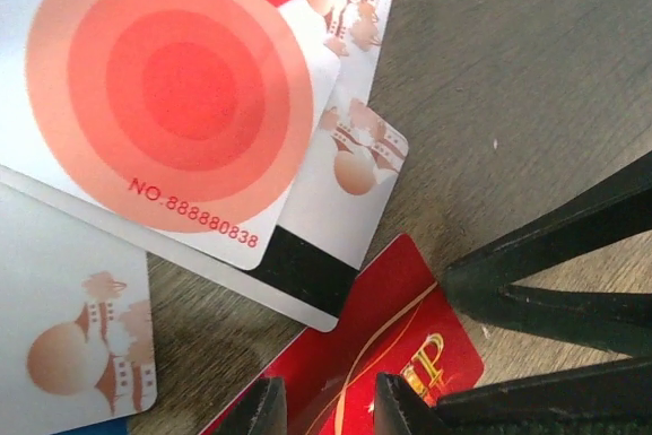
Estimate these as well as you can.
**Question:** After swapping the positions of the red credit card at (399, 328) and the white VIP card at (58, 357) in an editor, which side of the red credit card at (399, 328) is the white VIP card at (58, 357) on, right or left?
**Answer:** right

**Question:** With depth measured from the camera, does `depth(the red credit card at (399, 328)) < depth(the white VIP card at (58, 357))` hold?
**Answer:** no

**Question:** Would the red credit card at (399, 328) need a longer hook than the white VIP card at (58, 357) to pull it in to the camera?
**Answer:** yes

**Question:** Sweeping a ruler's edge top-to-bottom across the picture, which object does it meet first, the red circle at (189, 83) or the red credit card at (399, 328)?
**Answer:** the red circle

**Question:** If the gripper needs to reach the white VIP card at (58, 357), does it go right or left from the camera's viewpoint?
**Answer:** left

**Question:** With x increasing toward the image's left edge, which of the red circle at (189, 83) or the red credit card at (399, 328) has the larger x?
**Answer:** the red circle

